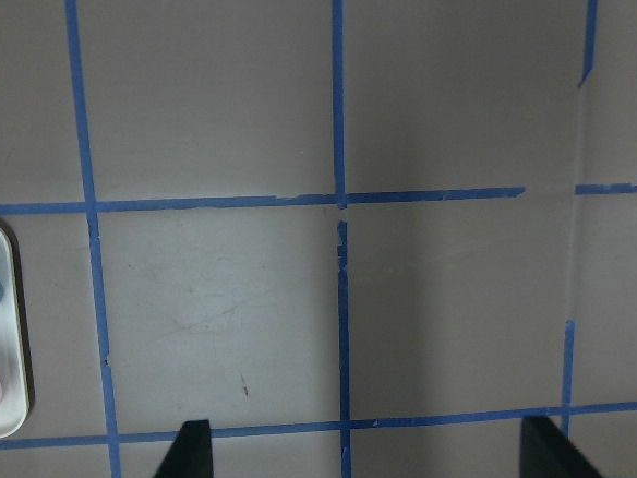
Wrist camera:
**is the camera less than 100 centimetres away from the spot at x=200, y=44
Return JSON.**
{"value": true}

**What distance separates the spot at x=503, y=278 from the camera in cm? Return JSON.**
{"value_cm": 52.2}

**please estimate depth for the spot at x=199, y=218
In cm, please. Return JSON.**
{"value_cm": 49.6}

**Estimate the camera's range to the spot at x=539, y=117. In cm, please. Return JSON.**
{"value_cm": 49.5}

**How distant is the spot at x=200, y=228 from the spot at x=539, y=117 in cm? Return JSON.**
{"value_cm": 34.8}

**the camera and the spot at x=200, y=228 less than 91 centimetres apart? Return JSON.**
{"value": true}

